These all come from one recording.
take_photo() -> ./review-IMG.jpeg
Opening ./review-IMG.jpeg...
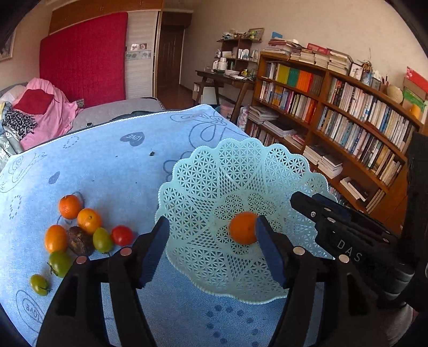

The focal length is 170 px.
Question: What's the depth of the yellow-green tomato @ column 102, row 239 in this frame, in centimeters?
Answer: 14.9 centimetres.

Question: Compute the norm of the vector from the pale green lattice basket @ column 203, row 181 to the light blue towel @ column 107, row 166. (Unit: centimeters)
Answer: 20.4 centimetres.

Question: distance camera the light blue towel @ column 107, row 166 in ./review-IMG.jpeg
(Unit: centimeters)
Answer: 27.5 centimetres.

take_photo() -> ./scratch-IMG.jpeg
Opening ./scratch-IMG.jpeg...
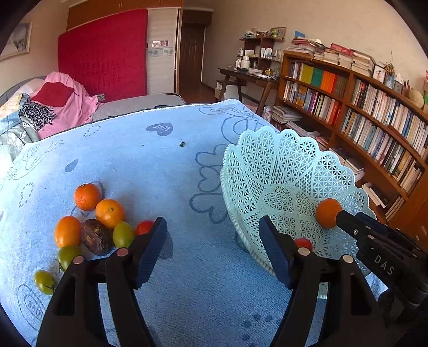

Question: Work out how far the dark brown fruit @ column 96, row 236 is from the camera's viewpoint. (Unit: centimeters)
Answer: 12.5 centimetres.

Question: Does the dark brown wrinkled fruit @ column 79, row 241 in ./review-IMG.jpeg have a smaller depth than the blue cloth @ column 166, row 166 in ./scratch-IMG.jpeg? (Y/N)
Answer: Y.

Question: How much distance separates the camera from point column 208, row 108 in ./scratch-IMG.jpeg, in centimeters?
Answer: 47.0 centimetres.

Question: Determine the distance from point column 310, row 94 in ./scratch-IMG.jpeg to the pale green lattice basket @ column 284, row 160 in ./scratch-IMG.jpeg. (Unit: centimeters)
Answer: 145.9 centimetres.

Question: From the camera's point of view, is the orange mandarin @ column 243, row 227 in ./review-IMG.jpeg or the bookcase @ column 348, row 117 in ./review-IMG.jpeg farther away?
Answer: The bookcase.

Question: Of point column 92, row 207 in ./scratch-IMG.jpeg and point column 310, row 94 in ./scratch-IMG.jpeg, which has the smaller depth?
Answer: Point column 92, row 207 in ./scratch-IMG.jpeg.

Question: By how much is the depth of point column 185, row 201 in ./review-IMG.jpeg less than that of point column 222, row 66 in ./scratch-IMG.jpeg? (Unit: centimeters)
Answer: 295.6 centimetres.

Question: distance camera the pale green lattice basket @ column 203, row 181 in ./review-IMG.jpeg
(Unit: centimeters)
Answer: 21.6 centimetres.

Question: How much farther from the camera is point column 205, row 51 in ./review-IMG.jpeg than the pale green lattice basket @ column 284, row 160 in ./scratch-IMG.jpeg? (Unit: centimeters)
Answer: 260.2 centimetres.

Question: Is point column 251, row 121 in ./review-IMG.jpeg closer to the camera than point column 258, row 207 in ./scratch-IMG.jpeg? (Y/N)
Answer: N.

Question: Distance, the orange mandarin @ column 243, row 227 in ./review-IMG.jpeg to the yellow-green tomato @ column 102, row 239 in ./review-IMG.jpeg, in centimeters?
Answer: 16.3 centimetres.

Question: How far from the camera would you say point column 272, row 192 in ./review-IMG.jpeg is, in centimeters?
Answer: 23.3 centimetres.

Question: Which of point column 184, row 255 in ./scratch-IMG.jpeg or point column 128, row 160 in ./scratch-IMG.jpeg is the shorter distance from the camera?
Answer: Point column 184, row 255 in ./scratch-IMG.jpeg.

